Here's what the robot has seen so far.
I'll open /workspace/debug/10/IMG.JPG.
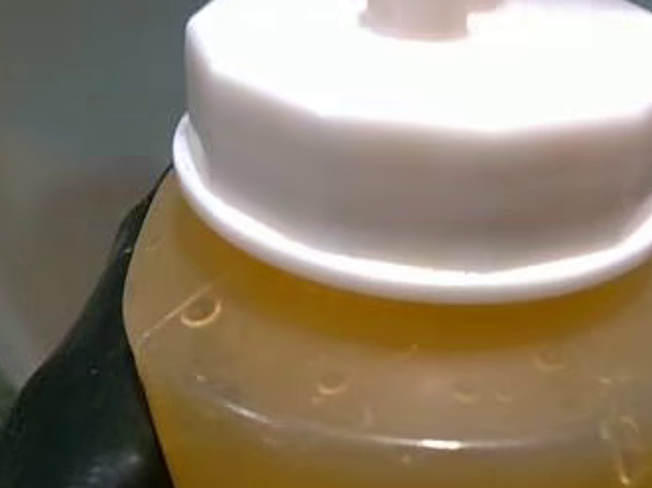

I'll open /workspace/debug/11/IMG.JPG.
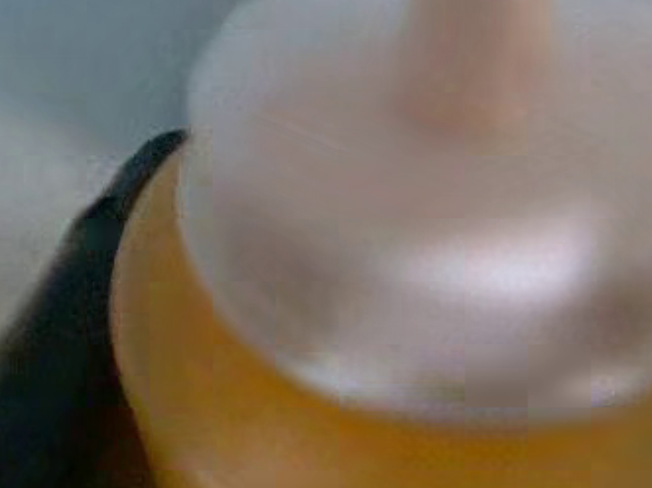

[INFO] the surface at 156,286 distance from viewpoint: 6.3cm
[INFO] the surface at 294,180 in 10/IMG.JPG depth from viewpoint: 6.0cm
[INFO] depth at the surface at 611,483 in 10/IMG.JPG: 5.4cm
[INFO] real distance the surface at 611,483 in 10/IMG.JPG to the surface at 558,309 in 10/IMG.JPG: 1.3cm
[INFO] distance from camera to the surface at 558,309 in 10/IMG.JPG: 6.1cm
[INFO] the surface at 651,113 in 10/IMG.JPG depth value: 5.4cm
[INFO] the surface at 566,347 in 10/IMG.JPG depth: 6.1cm
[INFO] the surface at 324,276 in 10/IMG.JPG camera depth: 5.7cm
